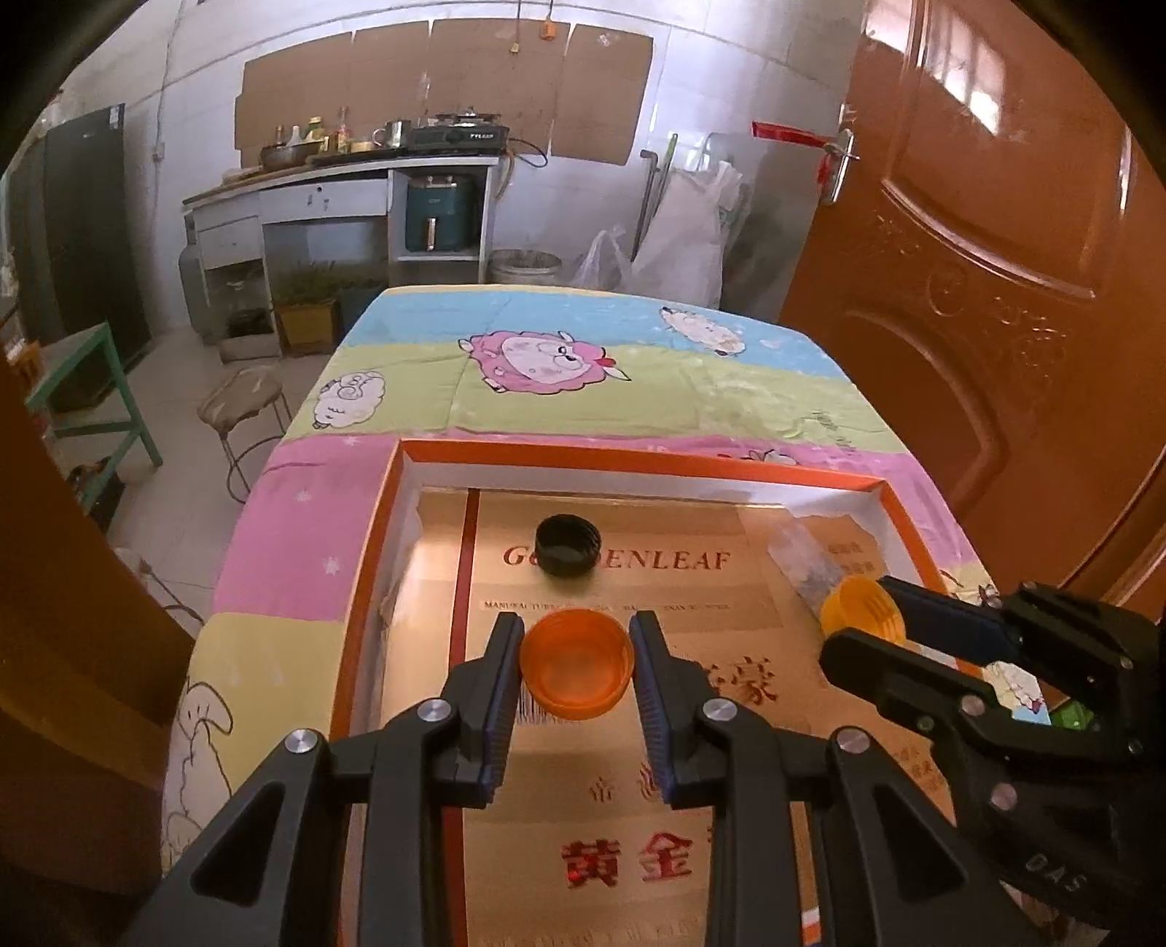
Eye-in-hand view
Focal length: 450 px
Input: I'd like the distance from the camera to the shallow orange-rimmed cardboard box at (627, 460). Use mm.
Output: 226mm
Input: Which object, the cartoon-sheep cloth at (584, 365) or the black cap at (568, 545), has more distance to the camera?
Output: the cartoon-sheep cloth
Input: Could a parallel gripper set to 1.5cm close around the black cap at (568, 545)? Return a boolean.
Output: false
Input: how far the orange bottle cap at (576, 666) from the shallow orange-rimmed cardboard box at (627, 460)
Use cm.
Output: 13.3cm
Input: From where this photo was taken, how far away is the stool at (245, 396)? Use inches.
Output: 33.2in
